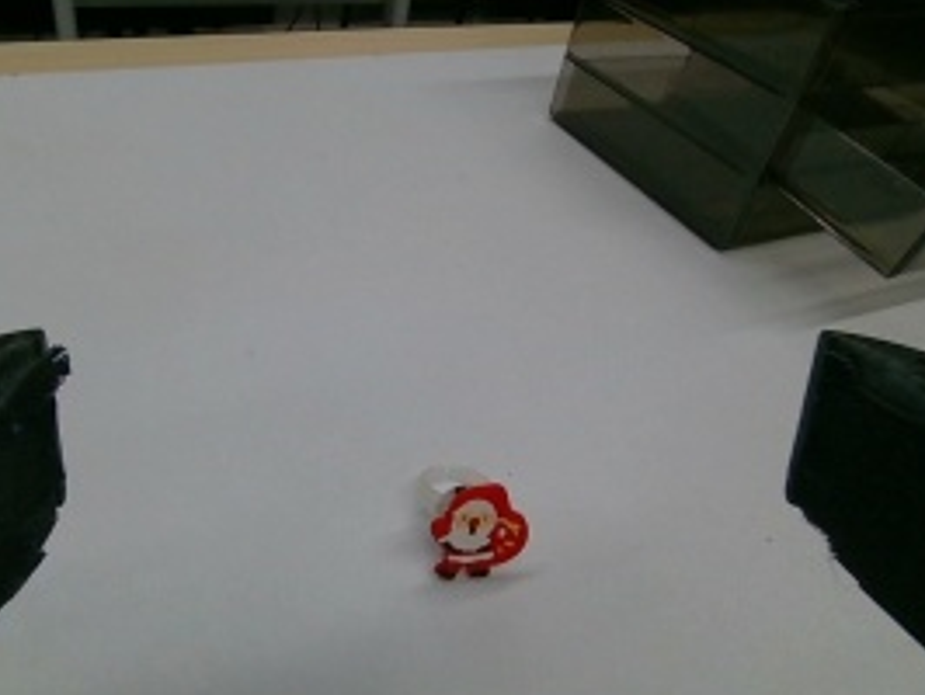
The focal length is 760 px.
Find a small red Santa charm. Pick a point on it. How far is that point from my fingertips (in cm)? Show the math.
Where the fingertips would meet: pixel (440, 401), depth ≈ 11.4 cm
Small red Santa charm: pixel (481, 529), depth ≈ 18.7 cm
Ahead = object depth - fingertip depth = 18.7 - 11.4 = 7.3 cm
Right of the fingertips ≈ 1.7 cm
Down from the fingertips ≈ 3.7 cm
Total distance = √(ahead² + right² + down²) = √(7.3² + 1.7² + 3.7²) = 8.4 cm
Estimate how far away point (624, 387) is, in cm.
25.5
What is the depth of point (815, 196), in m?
0.290
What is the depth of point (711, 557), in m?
0.207
